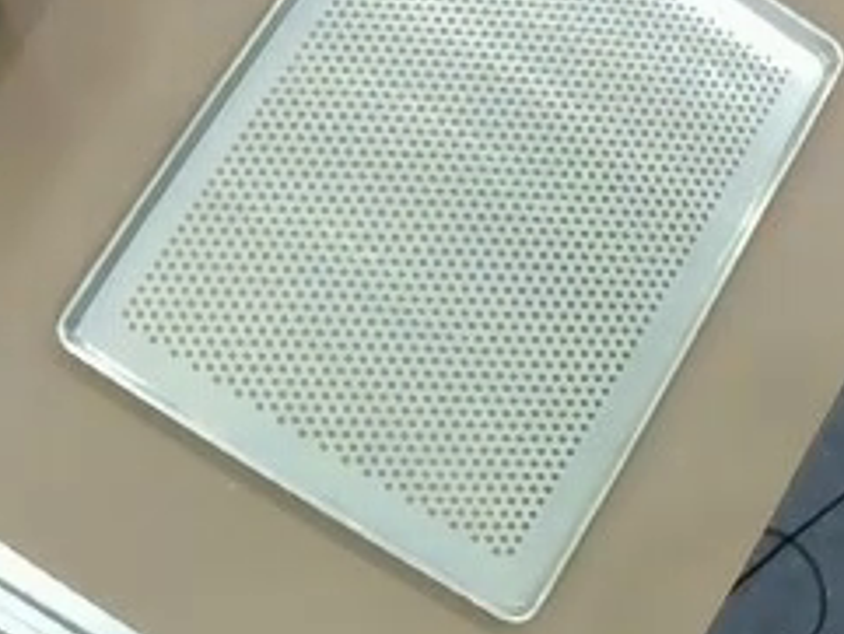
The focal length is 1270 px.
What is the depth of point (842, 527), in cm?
166.3
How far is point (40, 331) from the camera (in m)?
0.68
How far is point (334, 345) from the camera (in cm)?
70.1
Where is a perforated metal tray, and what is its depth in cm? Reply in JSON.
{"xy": [422, 264], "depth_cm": 71.4}
